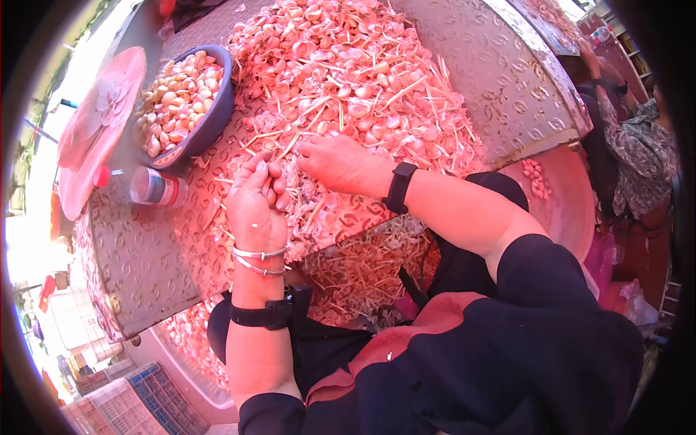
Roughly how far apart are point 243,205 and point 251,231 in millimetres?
28

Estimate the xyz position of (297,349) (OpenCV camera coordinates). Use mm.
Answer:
(-72, 182, 289)

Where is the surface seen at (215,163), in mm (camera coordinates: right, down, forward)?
(-264, -127, 382)

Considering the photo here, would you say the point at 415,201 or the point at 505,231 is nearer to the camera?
the point at 505,231

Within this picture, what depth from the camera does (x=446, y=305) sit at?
258 millimetres

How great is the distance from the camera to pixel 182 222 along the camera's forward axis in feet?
1.25

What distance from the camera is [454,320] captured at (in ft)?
0.80

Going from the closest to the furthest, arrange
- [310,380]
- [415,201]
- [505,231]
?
1. [505,231]
2. [415,201]
3. [310,380]

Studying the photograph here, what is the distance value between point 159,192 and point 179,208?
10.7 cm

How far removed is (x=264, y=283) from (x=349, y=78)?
33.5 centimetres

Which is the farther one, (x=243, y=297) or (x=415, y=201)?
(x=415, y=201)

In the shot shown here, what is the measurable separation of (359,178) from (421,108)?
0.629 feet

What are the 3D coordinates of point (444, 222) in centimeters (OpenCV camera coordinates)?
(11.4, -0.4, 24.3)

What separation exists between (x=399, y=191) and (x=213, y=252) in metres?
0.36

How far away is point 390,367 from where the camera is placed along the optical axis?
0.816ft

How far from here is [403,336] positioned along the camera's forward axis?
268 millimetres

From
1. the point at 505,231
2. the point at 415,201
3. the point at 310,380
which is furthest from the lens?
the point at 310,380

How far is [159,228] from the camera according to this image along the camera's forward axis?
0.34 meters

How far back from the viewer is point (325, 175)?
0.29 meters

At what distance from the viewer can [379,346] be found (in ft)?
0.99

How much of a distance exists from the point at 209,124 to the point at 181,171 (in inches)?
6.71

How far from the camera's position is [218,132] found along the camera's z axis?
368 millimetres

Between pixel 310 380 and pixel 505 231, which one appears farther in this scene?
pixel 310 380
